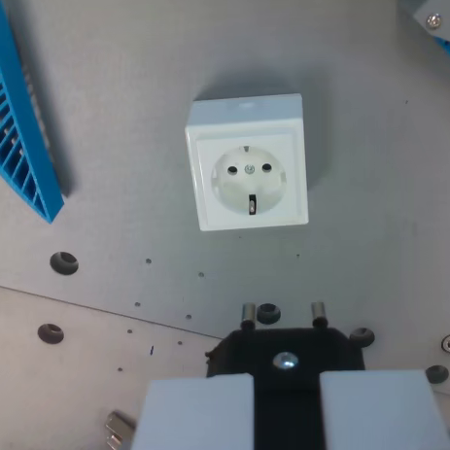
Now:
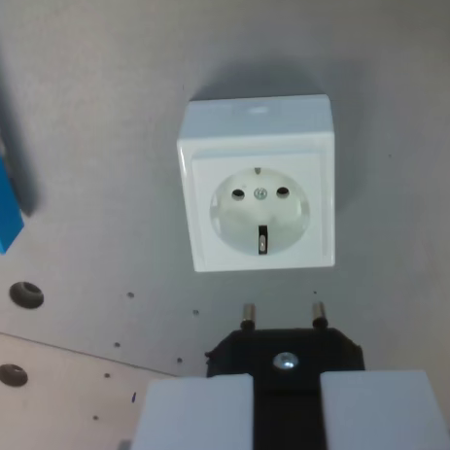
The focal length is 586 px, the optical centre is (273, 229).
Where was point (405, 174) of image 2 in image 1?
[364, 154]
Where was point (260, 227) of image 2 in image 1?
[250, 196]
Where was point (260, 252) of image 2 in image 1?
[251, 213]
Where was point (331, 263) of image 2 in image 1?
[306, 222]
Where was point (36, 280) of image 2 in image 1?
[72, 250]
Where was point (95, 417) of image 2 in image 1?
[120, 369]
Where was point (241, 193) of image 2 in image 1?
[235, 170]
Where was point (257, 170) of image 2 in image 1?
[246, 148]
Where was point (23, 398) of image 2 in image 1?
[60, 353]
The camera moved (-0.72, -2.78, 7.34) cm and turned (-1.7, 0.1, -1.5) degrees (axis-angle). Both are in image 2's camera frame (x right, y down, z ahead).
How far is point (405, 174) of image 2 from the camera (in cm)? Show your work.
Same point in image 1: (364, 154)
Lens distortion: small
Corrected for the turn = (364, 154) rotated by (1.7, -0.1, 1.5) degrees = (365, 139)
Shift in x = 365 - 405 = -40 px
Pixels from centre = 365 - 273 = 92 px
Depth = (focal length × move right - pixels from centre × move ahead) / shift = (586 × (-0.72) - 92 × 7.34) / (-40) = (-421.92 - 675.28) / (-40) = -1097.2 / (-40) = 27.4 cm
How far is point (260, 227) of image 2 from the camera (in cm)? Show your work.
Same point in image 1: (250, 196)
Lens distortion: small
Corrected for the turn = (250, 196) rotated by (1.7, -0.1, 1.5) degrees = (250, 178)
Shift in y = 178 - 227 = -49 px
Pixels from centre = 178 - 229 = -51 px
Depth = (focal length × move down - pixels from centre × move ahead) / shift = (586 × (-2.78) - (-51) × 7.34) / (-49) = (-1629.08 - (-374.34)) / (-49) = -1254.74 / (-49) = 25.6 cm
